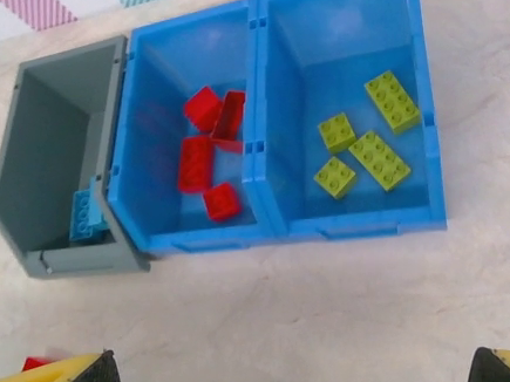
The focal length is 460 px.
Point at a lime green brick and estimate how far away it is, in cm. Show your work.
Pixel: (335, 177)
Edge pixels: (324, 165), (349, 190)
Size in the image = √((349 - 324)² + (190 - 165)²) = 35 px
True size ≈ 3.6 cm
Distance from the camera = focal length × true size / size in the image = 460 × 3.6 / 35 = 47.3 cm
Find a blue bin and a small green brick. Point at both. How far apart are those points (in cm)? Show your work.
Blue bin: pixel (333, 31), depth ≈ 49.0 cm
Small green brick: pixel (369, 148), depth ≈ 47.3 cm
Gap across the image ≈ 13.2 cm
Depth gap = 49.0 - 47.3 = 1.7 cm
Straight-line distance = √(gap across the image² + depth gap²) = √(13.2² + 1.7²) = 13.3 cm
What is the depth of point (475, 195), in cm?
43.8
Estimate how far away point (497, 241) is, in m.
0.418
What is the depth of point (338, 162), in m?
0.469
